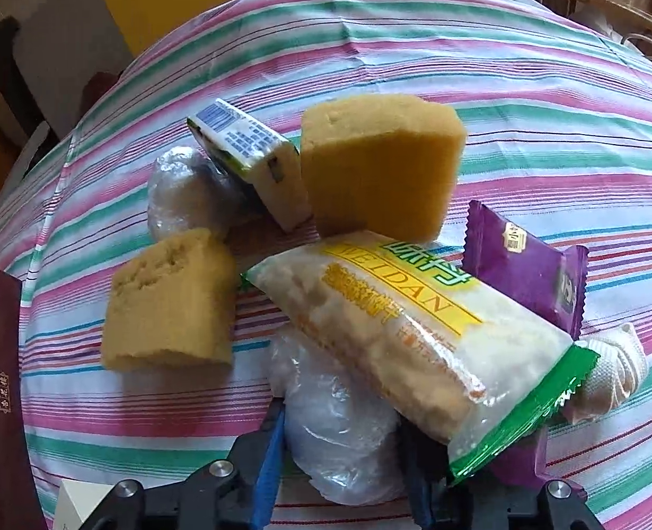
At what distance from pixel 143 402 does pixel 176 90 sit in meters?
0.289

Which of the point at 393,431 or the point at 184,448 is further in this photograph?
the point at 184,448

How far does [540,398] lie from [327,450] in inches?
2.45

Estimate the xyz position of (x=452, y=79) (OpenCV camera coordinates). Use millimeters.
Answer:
(91, -145, 205)

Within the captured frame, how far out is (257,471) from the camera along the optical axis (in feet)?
0.233

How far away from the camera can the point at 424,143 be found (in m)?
0.096

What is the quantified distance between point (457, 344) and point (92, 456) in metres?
0.203

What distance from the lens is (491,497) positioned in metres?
0.054

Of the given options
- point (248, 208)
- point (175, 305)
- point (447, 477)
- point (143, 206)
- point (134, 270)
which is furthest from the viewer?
point (143, 206)

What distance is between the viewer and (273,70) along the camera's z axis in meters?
0.252

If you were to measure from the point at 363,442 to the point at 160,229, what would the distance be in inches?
5.59

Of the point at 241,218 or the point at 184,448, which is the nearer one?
the point at 184,448

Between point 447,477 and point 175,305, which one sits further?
point 175,305

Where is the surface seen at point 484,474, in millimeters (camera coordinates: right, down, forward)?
(40, 51, 62)

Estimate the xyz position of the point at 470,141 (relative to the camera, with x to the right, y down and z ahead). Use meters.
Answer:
(0.085, -0.078, 0.174)

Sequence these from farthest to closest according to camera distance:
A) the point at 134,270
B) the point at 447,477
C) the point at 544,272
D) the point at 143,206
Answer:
the point at 143,206 > the point at 134,270 > the point at 544,272 > the point at 447,477

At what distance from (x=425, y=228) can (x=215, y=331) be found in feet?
0.316

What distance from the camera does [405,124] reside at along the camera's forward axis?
0.099 metres

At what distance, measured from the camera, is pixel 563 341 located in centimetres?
7.4

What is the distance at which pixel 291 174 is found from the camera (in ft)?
0.462

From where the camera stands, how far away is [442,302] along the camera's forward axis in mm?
84

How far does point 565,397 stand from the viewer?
0.063m

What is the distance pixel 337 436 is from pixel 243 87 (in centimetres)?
27.9
